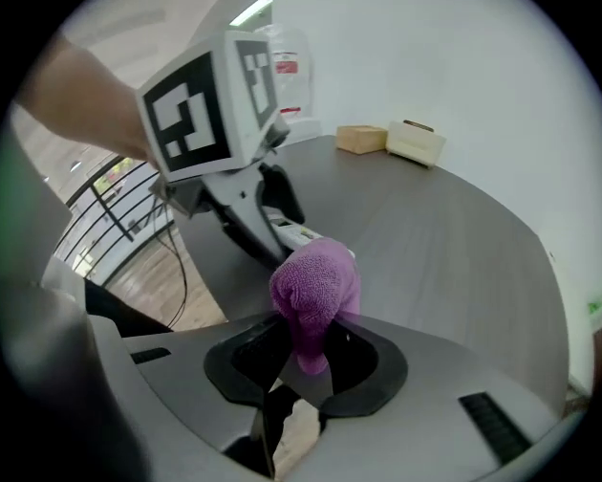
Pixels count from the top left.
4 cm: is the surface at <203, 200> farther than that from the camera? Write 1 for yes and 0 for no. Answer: 1
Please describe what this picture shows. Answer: A gripper holds a purple cloth over a dark grey table, while a second gripper bearing a black-and-white marker cube is positioned nearby.
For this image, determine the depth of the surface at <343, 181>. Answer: 30.9 cm.
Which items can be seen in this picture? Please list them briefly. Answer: Cloth, grippers, marker cube, table, boxes, railing
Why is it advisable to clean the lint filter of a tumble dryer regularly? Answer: Removing lint keeps air flowing properly and reduces the risk of fire.
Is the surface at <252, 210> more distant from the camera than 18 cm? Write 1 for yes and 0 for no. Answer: 0
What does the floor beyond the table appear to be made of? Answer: Wood or wood-look planks
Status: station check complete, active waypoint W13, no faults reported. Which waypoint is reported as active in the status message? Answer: The active waypoint is W13.
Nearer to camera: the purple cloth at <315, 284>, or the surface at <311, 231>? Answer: The purple cloth at <315, 284>.
